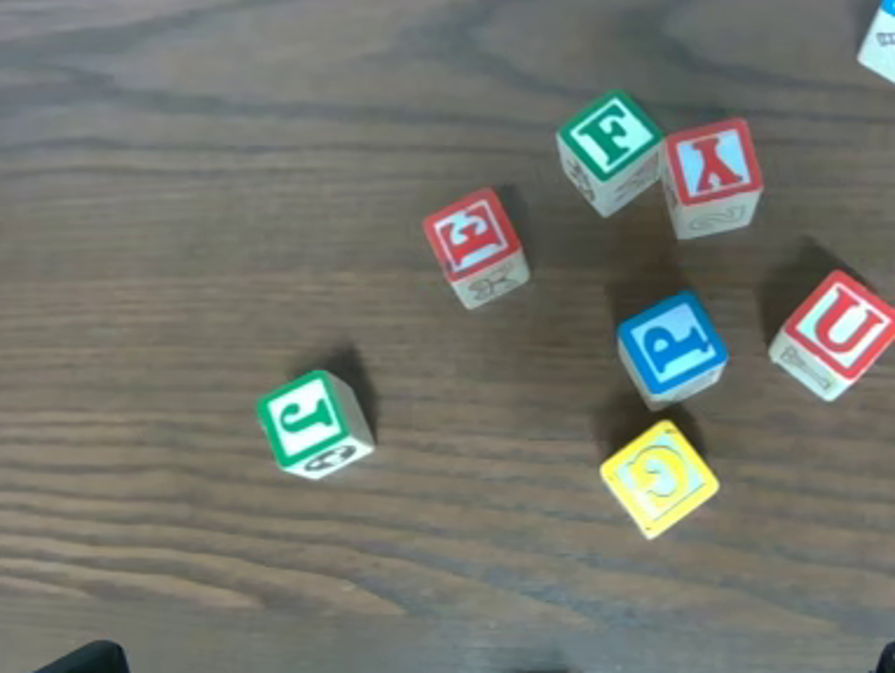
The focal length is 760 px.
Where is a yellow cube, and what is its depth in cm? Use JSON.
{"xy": [659, 474], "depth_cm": 25.9}
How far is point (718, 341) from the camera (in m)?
0.265
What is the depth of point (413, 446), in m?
0.308
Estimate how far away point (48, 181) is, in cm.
36.5
